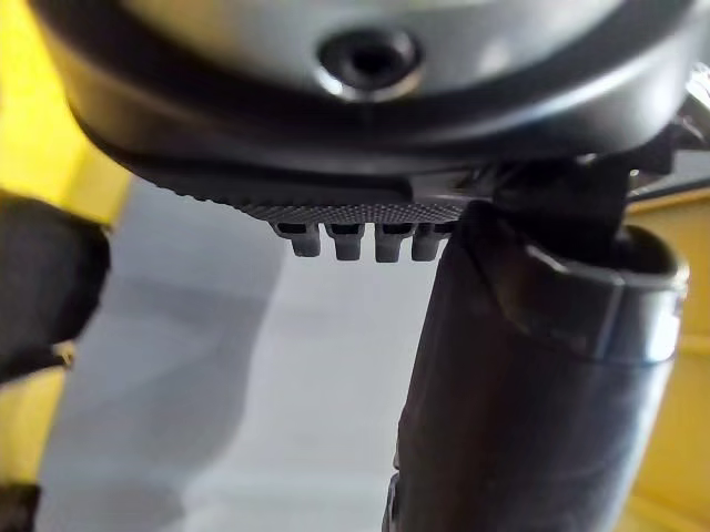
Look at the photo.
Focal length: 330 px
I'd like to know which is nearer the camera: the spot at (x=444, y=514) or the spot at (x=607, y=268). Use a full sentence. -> In the depth comparison of the spot at (x=444, y=514) and the spot at (x=607, y=268), the closer one is the spot at (x=607, y=268).
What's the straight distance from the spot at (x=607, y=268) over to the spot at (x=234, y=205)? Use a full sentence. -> From the spot at (x=607, y=268) to the spot at (x=234, y=205) it is 6.1 centimetres.
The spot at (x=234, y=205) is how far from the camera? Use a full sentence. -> The distance between the lens and the spot at (x=234, y=205) is 6.3 centimetres.
